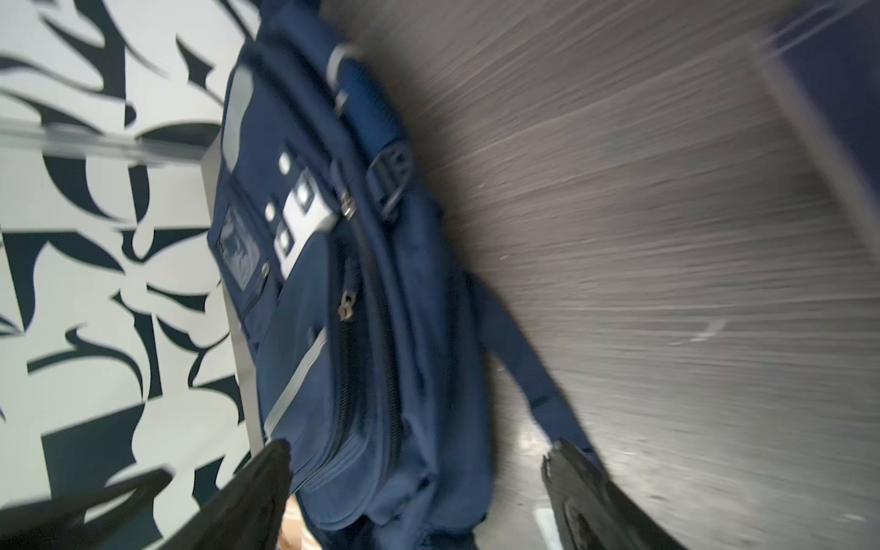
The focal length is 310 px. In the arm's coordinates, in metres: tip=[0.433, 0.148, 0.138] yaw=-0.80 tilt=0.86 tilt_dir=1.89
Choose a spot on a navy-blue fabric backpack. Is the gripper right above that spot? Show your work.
Navy-blue fabric backpack: at (371, 325)
Going straight down, the gripper lands at: (570, 349)
Offset right in the picture: about -0.095 m
Offset up in the picture: about 0.009 m
Picture right, in the arm's axes = (cos(yaw), sin(yaw)) = (cos(-0.80), sin(-0.80)) = (0.697, -0.717)
Picture up, in the arm's axes = (-sin(yaw), cos(yaw)) = (0.717, 0.697)
Move = offset right * picture right + offset up * picture up = -0.095 * (0.697, -0.717) + 0.009 * (0.717, 0.697) = (-0.060, 0.074) m
New position = tip + move = (0.433, 0.148) + (-0.060, 0.074) = (0.373, 0.222) m
Distance to move = sqrt((-0.060)^2 + 0.074^2) = 0.095 m
Lined up (within 0.02 m)? 0.095 >= 0.02, so no
